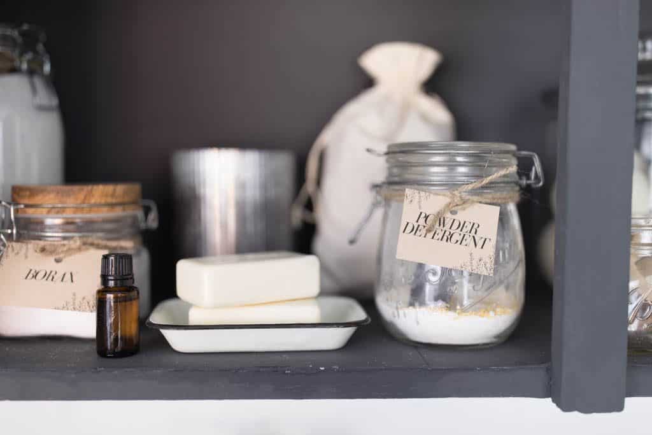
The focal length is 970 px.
What's the real length of the glass jar lid at (458, 164), longest dimension in millimeters?
Answer: 112 millimetres
What's the real length of the white cloth drawstring bag, longest dimension in millimeters?
Answer: 227 millimetres
What's the real length of the white enamel tray, longest dimension in millimeters?
Answer: 151 millimetres
The glass clamp jar at (440, 286): how wide in millimeters?
Answer: 121 millimetres
